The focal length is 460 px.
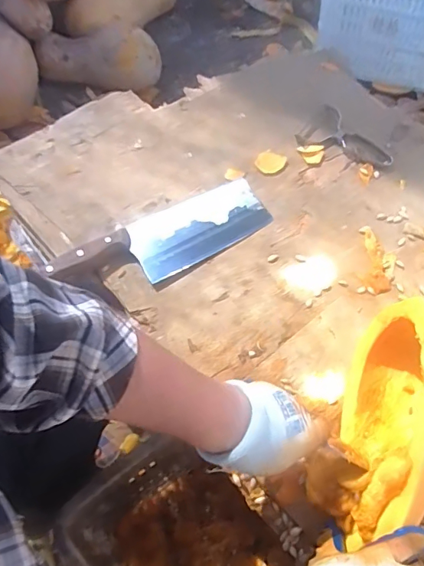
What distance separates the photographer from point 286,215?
0.679 meters

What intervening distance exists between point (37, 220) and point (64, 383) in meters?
0.414

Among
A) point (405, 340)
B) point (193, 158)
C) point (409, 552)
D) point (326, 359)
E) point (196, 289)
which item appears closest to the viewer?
point (409, 552)

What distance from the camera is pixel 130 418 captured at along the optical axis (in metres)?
0.339

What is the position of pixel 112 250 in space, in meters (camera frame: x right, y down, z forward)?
(-0.130, -0.038, 0.634)

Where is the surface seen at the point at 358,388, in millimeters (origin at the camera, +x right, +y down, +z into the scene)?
(166, 120, 493)

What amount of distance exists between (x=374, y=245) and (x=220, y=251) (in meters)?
0.218

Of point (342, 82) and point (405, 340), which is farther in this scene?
point (342, 82)

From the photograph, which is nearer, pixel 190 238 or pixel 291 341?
pixel 291 341

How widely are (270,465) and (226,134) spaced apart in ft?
1.778

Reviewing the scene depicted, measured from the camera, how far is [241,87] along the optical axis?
2.714 ft

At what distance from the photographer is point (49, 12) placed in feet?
4.312

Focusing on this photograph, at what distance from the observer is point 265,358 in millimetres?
555

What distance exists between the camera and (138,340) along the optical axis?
34.5cm

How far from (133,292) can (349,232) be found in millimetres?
315

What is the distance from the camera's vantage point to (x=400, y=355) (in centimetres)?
49.3

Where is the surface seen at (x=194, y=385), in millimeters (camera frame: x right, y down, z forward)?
(-14, 82, 355)

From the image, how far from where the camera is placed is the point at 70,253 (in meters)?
0.630

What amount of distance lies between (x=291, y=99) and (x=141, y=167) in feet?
0.931

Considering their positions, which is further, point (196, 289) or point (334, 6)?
point (334, 6)

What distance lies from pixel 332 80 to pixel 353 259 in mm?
363

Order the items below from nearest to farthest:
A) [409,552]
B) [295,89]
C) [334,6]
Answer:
[409,552]
[295,89]
[334,6]

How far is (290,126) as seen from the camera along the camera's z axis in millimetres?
770
